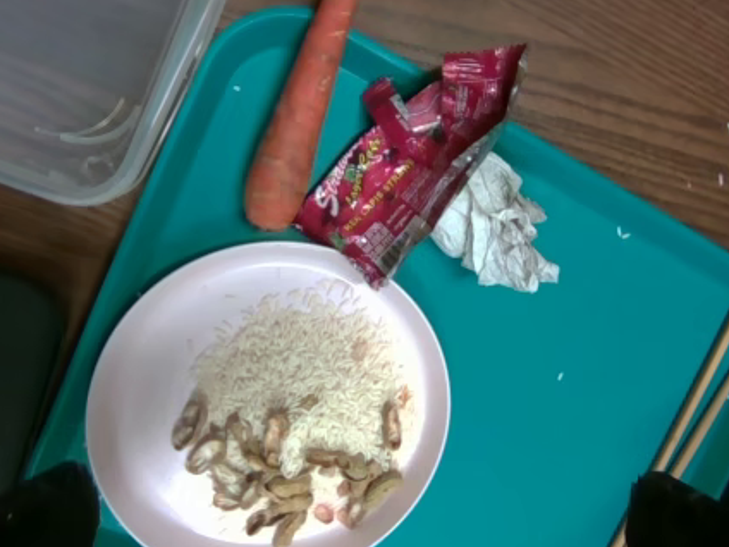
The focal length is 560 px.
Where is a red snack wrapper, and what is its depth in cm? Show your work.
Location: (375, 205)
Edges: (335, 247), (479, 51)
Size in the image = √((479 - 335)² + (247 - 51)²) = 243 px
True size ≈ 11.2 cm
Depth = focal length · true size / size in the image = 560 · 11.2 / 243 = 25.8 cm
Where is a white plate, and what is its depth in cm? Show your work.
Location: (143, 382)
Edges: (86, 413), (447, 413)
Size in the image = 447 - 86 = 361 px
True size ≈ 18.7 cm
Depth = focal length · true size / size in the image = 560 · 18.7 / 361 = 29.0 cm
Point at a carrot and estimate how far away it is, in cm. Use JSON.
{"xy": [281, 171], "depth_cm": 26.0}
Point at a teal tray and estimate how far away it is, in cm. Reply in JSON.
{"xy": [502, 537], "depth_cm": 35.9}
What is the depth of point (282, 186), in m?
0.26
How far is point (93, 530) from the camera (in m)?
0.10
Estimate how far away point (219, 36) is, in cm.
25.6
